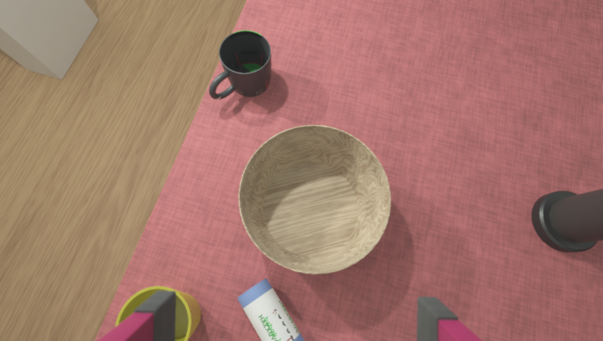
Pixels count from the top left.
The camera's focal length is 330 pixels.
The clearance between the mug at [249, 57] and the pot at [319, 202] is 10.8 cm.
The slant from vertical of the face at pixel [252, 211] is 17 degrees.
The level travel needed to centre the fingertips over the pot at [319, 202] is 11.7 cm.
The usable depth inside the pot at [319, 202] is 8.5 cm.
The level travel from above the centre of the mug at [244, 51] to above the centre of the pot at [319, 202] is 23.9 cm.
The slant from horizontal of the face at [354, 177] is 68 degrees.
